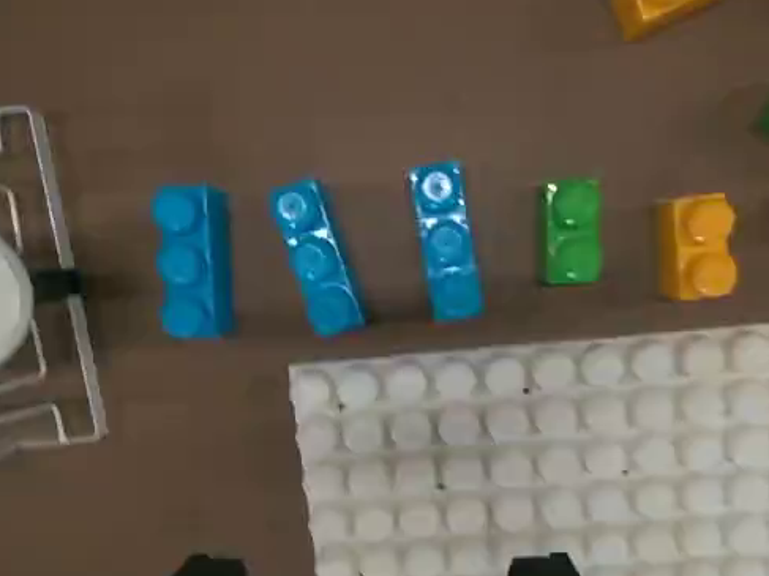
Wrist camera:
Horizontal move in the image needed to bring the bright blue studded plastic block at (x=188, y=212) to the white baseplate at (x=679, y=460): right.
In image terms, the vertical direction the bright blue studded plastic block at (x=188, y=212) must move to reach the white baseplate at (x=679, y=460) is down.
